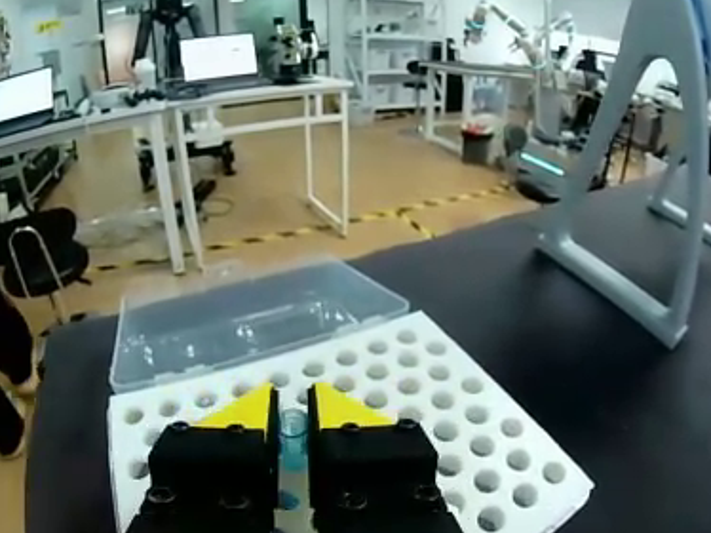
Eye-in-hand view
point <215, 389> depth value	0.13m
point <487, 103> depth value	5.02m
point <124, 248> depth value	1.83m
